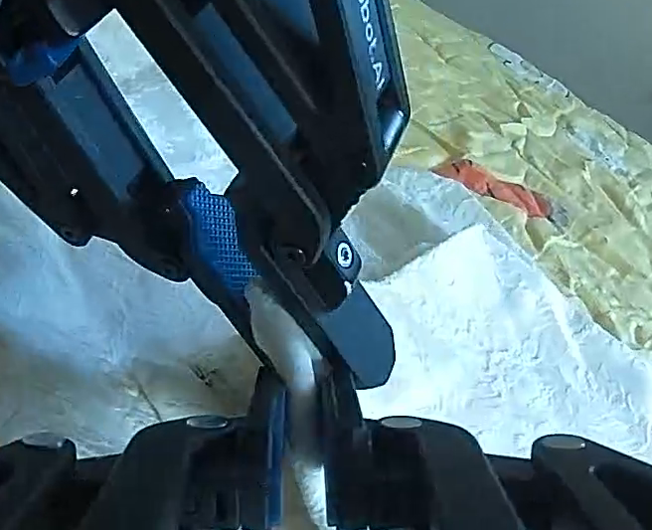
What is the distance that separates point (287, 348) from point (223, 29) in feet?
0.209

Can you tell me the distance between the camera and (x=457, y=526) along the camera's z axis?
0.072m

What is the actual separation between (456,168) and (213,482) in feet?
1.157

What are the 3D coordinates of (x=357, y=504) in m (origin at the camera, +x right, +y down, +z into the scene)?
(0.005, 0.034, 0.101)

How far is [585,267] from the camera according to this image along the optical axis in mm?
393

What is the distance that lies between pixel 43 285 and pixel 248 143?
3.87 inches

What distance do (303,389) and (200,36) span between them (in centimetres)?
7.0

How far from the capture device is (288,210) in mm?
123

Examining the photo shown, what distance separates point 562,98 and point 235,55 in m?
0.710

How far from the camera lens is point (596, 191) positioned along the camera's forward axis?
20.09 inches

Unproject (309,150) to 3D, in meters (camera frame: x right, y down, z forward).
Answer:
(-0.003, -0.018, 0.118)

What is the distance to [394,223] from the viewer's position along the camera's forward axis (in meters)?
0.305

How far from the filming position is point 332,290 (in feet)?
0.460

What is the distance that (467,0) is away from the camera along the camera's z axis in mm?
1589

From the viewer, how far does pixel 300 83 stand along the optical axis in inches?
4.26

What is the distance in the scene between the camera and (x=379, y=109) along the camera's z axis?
0.113 m

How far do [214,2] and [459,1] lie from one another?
5.352 ft

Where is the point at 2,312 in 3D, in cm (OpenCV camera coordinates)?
(-8.0, 1.3, 17.2)
